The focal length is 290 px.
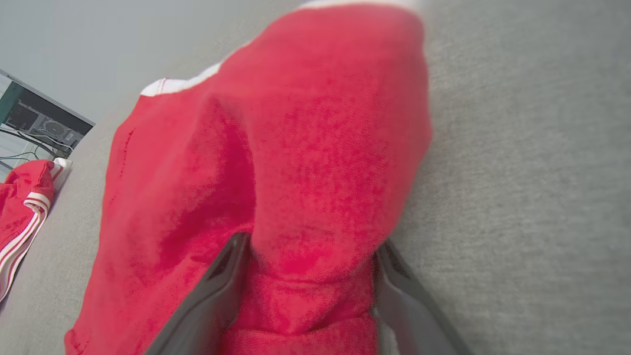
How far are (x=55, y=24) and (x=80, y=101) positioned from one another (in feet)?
0.825

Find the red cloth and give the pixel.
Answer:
[312,125]

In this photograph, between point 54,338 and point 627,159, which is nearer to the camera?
point 627,159

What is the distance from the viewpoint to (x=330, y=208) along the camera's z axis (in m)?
0.075

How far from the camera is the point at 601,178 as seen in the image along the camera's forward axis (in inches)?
2.61

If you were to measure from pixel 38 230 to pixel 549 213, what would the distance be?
0.512 meters

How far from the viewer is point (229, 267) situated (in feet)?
0.273

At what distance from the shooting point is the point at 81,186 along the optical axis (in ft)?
1.020

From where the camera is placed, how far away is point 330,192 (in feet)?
0.244

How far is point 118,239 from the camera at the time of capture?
108 millimetres

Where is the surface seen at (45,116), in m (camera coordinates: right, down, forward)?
(-1.192, -0.275, 1.250)

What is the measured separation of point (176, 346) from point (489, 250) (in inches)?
3.02

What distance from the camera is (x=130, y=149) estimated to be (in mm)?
141

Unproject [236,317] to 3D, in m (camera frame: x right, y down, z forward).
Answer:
(-0.024, 0.042, 0.082)

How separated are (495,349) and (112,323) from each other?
132mm

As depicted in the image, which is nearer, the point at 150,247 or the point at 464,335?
the point at 464,335

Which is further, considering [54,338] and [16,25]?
[16,25]

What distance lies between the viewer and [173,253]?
0.104 meters
